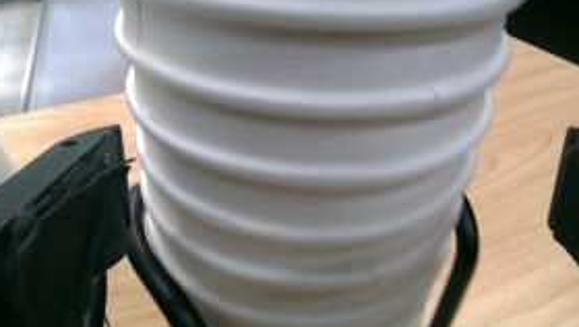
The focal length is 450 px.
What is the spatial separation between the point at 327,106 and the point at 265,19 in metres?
0.016

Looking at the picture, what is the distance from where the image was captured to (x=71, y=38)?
2.291 m

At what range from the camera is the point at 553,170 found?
34.7 centimetres

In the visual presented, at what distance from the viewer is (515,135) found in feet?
1.264

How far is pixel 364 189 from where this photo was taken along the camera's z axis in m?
0.082

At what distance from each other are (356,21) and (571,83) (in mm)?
492

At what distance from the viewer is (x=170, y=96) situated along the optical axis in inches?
3.22

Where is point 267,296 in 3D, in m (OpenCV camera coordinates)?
(-0.005, 0.029, 0.099)

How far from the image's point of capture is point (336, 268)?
0.093 metres

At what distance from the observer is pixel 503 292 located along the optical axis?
0.260 m

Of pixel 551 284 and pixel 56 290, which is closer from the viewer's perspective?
pixel 56 290

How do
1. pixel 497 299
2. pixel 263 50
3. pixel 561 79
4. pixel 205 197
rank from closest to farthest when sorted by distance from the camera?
1. pixel 263 50
2. pixel 205 197
3. pixel 497 299
4. pixel 561 79

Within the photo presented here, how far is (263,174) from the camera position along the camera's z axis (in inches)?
3.11

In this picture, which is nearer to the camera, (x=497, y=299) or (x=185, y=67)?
(x=185, y=67)

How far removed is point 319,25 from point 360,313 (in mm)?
68

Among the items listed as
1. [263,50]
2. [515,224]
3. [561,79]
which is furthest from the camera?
[561,79]

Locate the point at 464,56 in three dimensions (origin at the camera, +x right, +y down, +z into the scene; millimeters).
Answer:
(29, -18, 74)

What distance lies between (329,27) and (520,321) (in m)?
0.241

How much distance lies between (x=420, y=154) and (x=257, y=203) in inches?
1.24

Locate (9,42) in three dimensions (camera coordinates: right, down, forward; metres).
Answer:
(-1.433, -0.620, 2.260)

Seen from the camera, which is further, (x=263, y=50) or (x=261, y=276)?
(x=261, y=276)

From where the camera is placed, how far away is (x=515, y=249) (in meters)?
0.286

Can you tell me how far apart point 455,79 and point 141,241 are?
0.073m
